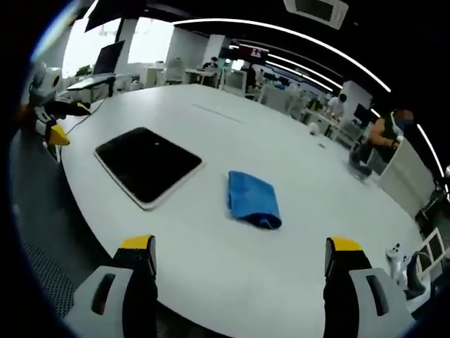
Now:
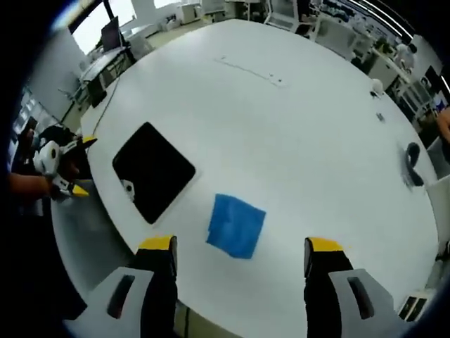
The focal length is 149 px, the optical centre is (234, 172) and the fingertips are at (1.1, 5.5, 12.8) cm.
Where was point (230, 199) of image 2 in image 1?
[244, 174]
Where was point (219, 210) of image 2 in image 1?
[235, 183]
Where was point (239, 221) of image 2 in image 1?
[256, 190]
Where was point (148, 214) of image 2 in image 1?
[143, 195]
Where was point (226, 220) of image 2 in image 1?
[245, 189]
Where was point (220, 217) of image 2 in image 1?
[238, 187]
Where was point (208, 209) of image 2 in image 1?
[221, 186]
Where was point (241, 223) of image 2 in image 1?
[258, 192]
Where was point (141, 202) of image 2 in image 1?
[136, 184]
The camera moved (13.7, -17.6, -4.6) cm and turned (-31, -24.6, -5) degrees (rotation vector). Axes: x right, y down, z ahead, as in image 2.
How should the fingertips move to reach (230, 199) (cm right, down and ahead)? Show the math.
In image 1: (244, 174)
Lens distortion: small
With the camera's turn undone = (244, 174) rotated by (31, 24.6, 5) degrees = (329, 82)
Shift in y = 82 - 199 = -117 px
Pixels from centre = 82 - 172 = -90 px
Depth = (focal length × move down - pixels from centre × move ahead) / shift = (149 × (-17.6) - (-90) × (-4.6)) / (-117) = (-2622.4 - 414) / (-117) = -3036.4 / (-117) = 26.0 cm
Right of the camera ≈ -0.6 cm
Down from the camera ≈ 4.9 cm
Offset = (right, down, depth) - fingertips = (-0.6, 4.9, 26.0) - (1.1, 5.5, 12.8) = (-1.7, -0.6, 13.2) cm
If I closed now, would that point be between the fingertips? no
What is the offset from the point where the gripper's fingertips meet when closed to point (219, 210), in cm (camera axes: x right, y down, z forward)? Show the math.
In image 1: (235, 183)
Lens distortion: small
With the camera's turn undone = (235, 183) rotated by (31, 24.6, 5) degrees = (313, 95)
Shift in y = 95 - 210 = -115 px
Pixels from centre = 95 - 172 = -77 px
Depth = (focal length × move down - pixels from centre × move ahead) / shift = (149 × (-17.6) - (-77) × (-4.6)) / (-115) = (-2622.4 - 354.2) / (-115) = -2976.6 / (-115) = 25.9 cm
Right of the camera ≈ -2.8 cm
Down from the camera ≈ 6.9 cm
Offset = (right, down, depth) - fingertips = (-2.8, 6.9, 25.9) - (1.1, 5.5, 12.8) = (-3.9, 1.4, 13.1) cm
If I closed now, would that point be between the fingertips? no
